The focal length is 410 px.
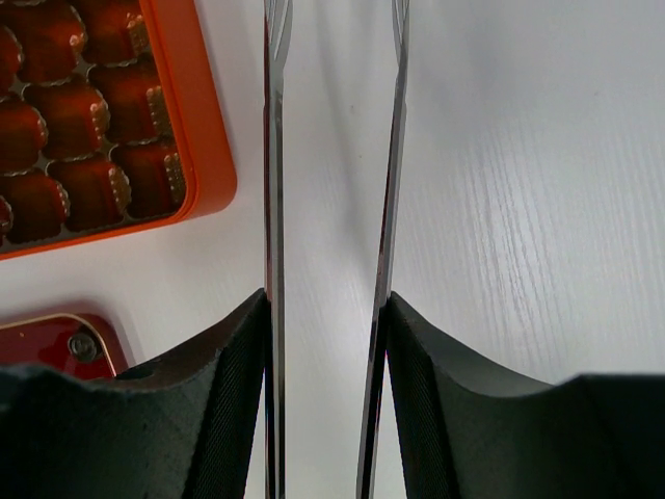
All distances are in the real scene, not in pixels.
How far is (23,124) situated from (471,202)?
0.887ft

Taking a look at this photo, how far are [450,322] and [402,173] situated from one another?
0.101m

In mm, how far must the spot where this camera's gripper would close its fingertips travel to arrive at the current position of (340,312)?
127

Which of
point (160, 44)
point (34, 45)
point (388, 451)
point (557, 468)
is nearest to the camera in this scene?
point (557, 468)

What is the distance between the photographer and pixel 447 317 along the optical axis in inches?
10.34

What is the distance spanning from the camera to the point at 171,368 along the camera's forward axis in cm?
7.7

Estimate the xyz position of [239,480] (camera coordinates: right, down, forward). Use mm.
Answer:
(-23, 57, 99)

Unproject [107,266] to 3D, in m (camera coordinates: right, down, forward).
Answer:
(-0.165, 0.013, 0.295)

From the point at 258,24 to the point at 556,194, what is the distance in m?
0.205

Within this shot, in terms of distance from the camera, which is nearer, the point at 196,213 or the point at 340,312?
the point at 196,213

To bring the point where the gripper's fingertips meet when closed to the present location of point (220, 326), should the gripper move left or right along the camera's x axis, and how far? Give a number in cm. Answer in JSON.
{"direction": "left", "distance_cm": 2.7}

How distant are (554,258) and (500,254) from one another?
1.25 inches

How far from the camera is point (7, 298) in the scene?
315mm

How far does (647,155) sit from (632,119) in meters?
0.022

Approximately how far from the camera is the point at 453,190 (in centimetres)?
24.6

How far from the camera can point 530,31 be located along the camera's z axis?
8.76 inches

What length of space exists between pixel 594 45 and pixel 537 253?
0.387 feet

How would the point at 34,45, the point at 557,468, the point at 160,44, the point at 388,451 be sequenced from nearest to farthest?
the point at 557,468 → the point at 160,44 → the point at 34,45 → the point at 388,451

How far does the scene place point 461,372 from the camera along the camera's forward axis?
7.6 centimetres

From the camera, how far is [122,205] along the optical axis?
24.4 centimetres

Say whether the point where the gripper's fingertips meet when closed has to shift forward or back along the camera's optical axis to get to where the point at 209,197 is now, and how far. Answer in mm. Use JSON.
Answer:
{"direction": "forward", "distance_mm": 79}

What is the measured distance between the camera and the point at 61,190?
9.39 inches

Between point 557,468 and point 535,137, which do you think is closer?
point 557,468

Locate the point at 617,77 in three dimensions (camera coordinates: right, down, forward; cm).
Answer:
(15.5, -9.4, 22.0)

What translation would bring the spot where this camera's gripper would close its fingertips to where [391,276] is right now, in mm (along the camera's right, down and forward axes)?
(39, -1, 112)

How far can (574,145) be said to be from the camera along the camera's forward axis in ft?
0.756

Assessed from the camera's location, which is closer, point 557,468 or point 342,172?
point 557,468
